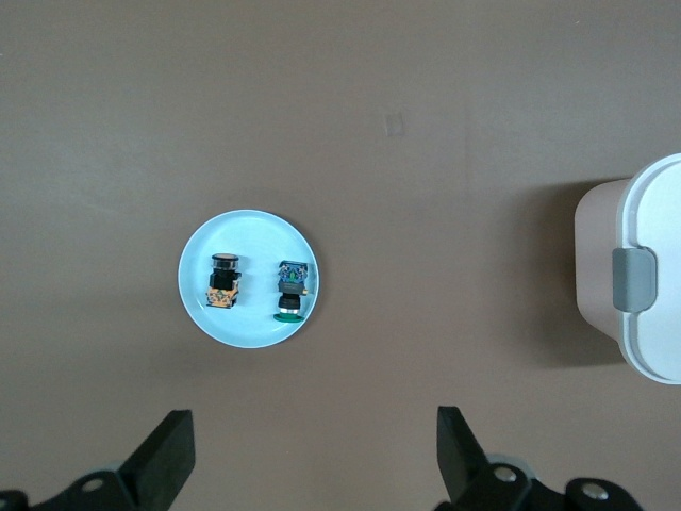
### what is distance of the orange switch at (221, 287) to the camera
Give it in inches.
21 inches

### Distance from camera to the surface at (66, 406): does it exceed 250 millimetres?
Yes

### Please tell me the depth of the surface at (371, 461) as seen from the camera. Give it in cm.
59 centimetres

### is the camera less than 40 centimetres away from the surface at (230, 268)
No

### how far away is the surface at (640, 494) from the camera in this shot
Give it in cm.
59 centimetres

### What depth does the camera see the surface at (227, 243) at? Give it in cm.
55 centimetres

